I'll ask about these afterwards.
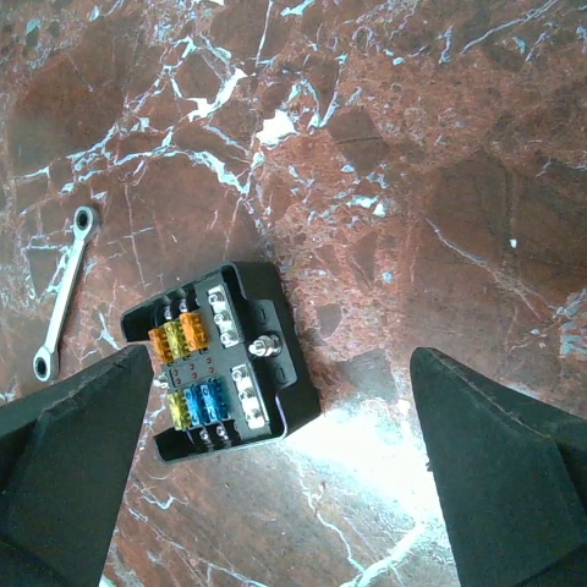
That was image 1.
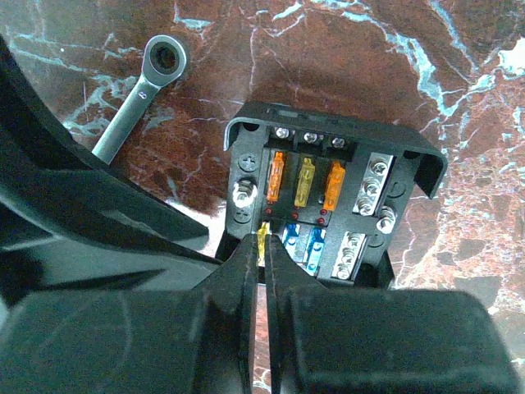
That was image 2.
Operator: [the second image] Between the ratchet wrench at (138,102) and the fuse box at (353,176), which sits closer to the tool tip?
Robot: My pick is the fuse box.
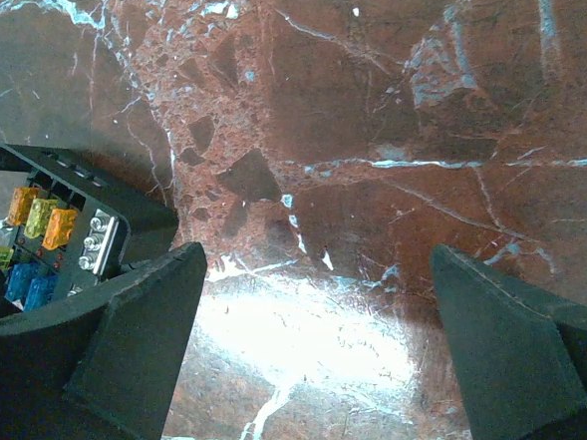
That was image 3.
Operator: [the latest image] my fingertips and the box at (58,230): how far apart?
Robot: Distance is 11.7cm.
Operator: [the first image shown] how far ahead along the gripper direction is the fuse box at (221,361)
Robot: The fuse box at (221,361) is 4.5cm ahead.
